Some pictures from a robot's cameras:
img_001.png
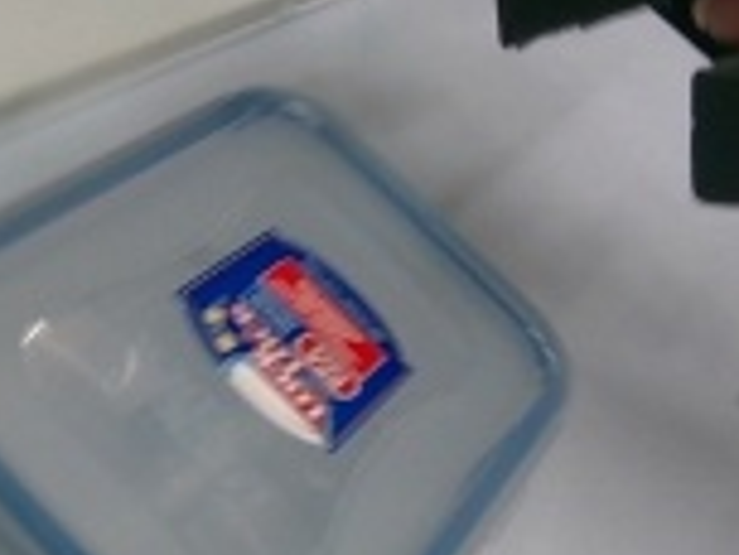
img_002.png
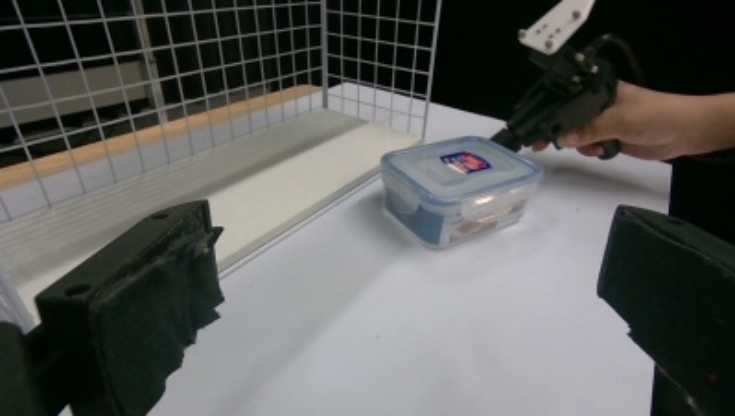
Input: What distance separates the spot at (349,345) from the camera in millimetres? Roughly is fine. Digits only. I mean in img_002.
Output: 238
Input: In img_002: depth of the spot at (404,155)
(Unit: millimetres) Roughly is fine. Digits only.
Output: 342
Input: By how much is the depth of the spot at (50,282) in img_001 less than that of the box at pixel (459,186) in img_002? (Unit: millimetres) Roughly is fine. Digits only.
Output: 144
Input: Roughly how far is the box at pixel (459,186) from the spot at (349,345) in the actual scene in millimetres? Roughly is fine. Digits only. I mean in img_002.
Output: 143
